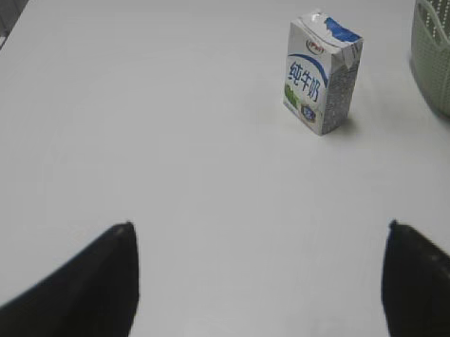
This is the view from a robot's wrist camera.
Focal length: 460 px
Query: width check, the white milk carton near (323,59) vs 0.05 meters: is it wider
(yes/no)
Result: yes
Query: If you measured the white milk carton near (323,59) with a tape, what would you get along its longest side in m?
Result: 0.114 meters
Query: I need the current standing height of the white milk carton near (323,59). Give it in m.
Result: 0.109 meters
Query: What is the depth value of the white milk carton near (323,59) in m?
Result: 0.432 meters
